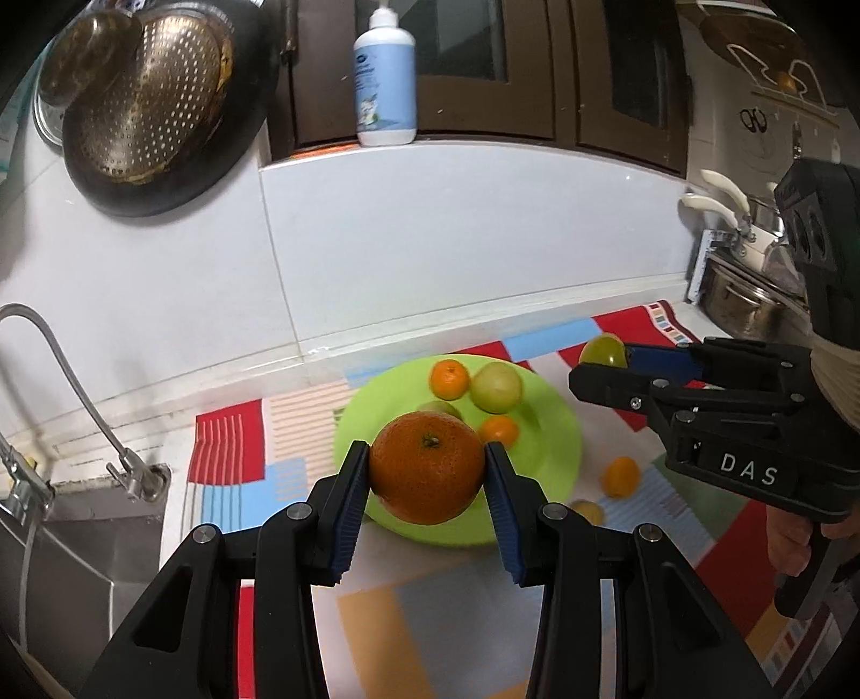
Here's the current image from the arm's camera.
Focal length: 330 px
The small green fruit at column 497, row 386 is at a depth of 29.4 centimeters.
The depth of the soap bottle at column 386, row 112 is 24.0 centimeters.
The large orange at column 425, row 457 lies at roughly 9.7 centimeters from the camera.
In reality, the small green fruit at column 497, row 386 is 5.0 centimeters wide.
